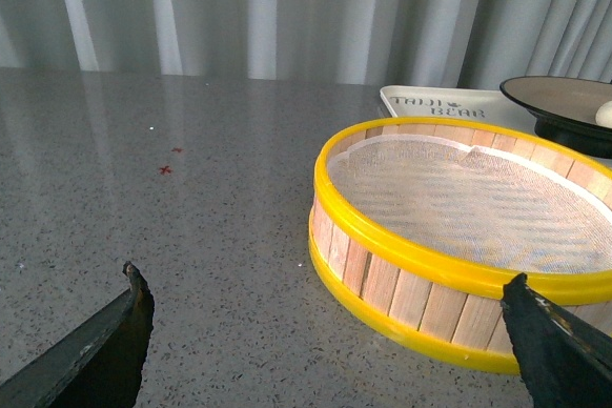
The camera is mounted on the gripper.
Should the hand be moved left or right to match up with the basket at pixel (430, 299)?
right
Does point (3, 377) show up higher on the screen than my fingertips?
no
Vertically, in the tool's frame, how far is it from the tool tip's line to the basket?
down: 8.1 cm
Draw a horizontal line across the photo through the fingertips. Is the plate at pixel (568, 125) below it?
no
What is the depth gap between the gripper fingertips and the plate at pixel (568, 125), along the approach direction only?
33.7 cm
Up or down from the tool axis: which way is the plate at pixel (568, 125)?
down
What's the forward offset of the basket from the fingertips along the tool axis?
8.8 cm
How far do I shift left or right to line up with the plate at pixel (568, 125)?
right: 28.3 cm
